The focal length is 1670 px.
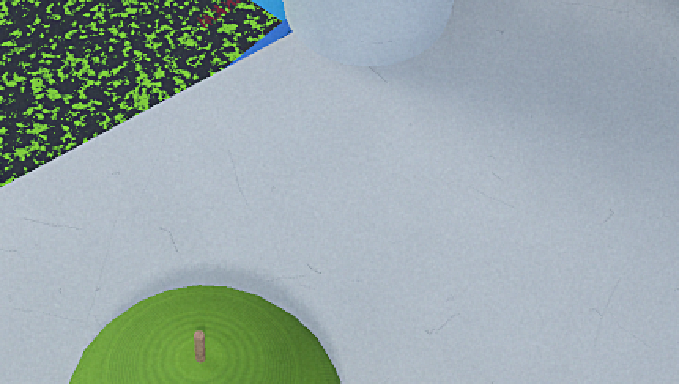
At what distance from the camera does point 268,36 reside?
558 millimetres

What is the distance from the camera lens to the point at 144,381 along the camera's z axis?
0.40 m

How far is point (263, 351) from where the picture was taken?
0.40 meters

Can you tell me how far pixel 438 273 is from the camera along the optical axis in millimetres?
499

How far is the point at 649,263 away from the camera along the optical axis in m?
0.50

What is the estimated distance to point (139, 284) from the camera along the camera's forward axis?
49.3 cm
